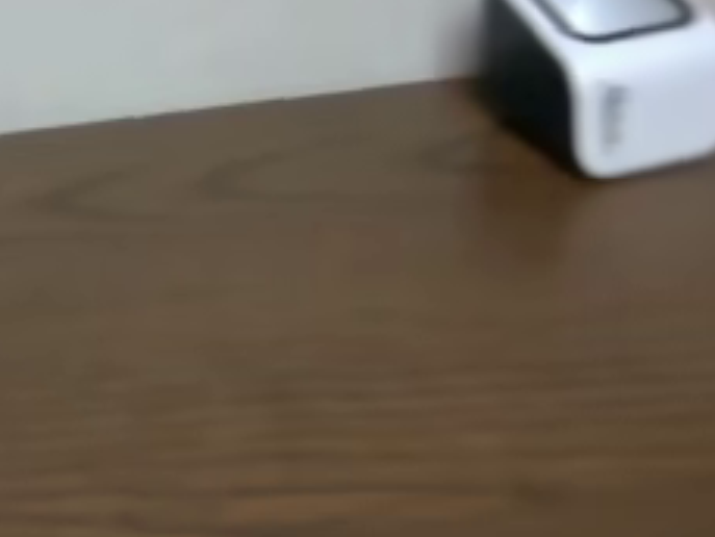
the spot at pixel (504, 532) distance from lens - 33.2 cm
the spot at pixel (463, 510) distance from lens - 33.9 cm
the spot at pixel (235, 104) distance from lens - 62.3 cm
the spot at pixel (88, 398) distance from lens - 38.1 cm
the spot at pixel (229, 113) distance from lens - 60.9 cm
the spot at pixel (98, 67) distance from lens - 58.8 cm
